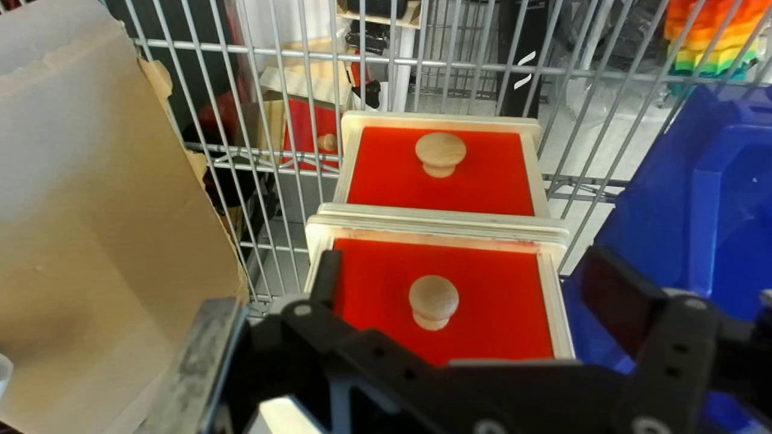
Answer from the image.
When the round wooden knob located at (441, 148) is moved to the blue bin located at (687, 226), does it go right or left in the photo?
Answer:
Right
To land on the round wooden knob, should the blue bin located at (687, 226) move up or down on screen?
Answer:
Up
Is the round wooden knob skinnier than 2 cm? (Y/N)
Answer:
N
